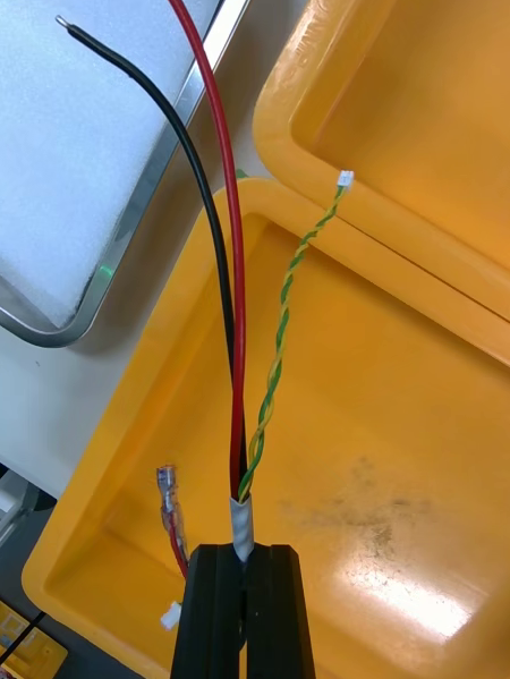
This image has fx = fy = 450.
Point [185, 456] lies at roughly 31cm from the camera.
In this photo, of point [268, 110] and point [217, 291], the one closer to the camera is point [268, 110].
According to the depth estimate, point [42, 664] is 145cm from the camera.
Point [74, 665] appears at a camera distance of 152cm.
